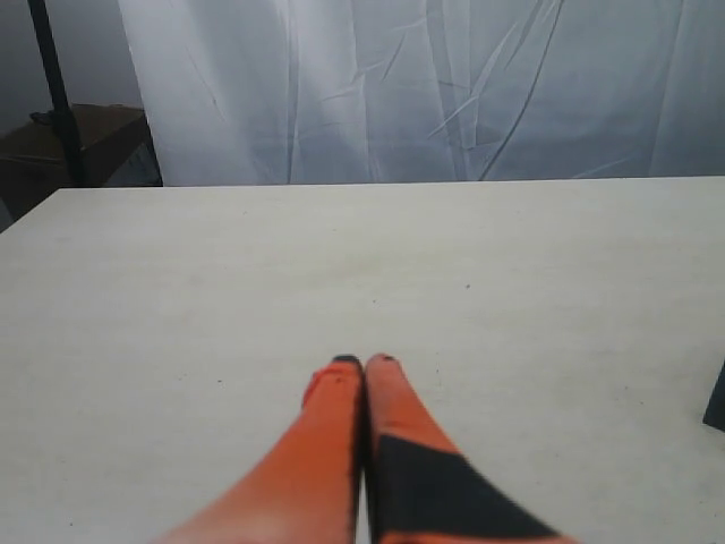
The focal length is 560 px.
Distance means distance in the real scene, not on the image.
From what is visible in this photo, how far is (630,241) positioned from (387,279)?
25.2 cm

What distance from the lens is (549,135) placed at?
81.9cm

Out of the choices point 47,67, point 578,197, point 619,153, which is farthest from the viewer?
point 619,153

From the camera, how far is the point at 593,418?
365 millimetres

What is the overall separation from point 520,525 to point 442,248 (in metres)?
0.504

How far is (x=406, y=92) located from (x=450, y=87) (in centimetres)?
6.3

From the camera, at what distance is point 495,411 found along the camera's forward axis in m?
0.373

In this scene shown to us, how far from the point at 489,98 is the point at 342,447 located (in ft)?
2.558

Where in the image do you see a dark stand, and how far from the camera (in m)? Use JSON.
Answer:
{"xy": [56, 101], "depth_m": 0.778}

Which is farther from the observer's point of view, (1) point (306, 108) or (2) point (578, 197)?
(1) point (306, 108)

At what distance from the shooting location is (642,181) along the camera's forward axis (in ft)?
2.268

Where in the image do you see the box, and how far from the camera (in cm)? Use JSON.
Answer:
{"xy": [716, 397], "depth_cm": 34.8}

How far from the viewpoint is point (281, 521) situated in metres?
0.062

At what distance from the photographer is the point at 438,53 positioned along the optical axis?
2.530ft

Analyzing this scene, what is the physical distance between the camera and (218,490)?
0.328 m

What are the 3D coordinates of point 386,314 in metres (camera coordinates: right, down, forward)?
(0.022, 0.057, 0.470)

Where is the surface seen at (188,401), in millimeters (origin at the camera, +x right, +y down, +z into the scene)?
(-120, 107, 390)

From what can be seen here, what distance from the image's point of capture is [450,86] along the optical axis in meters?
0.793

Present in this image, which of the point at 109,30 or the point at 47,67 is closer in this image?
the point at 47,67
